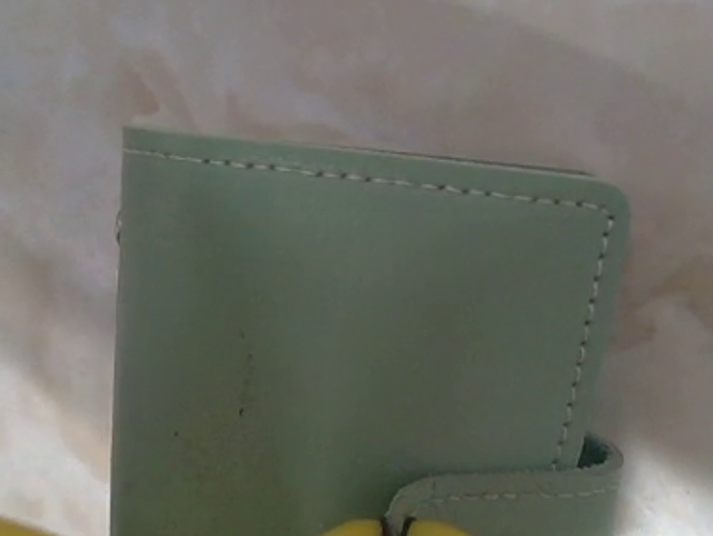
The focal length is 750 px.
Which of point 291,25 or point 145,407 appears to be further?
point 291,25

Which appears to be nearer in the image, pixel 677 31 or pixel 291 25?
pixel 677 31

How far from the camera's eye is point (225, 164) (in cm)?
10.0

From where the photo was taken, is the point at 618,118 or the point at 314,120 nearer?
the point at 618,118

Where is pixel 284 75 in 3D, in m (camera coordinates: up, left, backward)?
(0.035, 0.013, -0.138)

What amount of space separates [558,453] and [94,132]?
115mm

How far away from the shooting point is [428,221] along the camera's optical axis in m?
0.093

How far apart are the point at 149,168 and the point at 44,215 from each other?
7.6cm

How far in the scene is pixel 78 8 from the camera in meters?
0.158

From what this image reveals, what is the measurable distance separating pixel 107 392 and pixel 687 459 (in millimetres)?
119

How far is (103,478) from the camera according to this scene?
0.170 meters

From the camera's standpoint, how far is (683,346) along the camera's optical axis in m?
0.111

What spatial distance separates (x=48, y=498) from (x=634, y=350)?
5.49 inches

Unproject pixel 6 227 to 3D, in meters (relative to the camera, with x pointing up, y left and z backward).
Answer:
(0.009, 0.080, -0.175)

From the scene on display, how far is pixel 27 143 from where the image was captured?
169 mm

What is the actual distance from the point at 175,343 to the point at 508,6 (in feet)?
0.238

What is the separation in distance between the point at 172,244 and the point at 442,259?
3.8cm

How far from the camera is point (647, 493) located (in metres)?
0.116

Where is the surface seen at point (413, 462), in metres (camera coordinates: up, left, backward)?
(-0.025, -0.007, -0.097)

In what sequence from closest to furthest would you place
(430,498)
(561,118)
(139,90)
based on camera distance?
(430,498) → (561,118) → (139,90)

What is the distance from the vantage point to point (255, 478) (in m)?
0.102

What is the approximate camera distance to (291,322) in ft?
0.318

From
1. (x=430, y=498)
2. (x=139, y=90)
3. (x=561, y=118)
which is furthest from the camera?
(x=139, y=90)
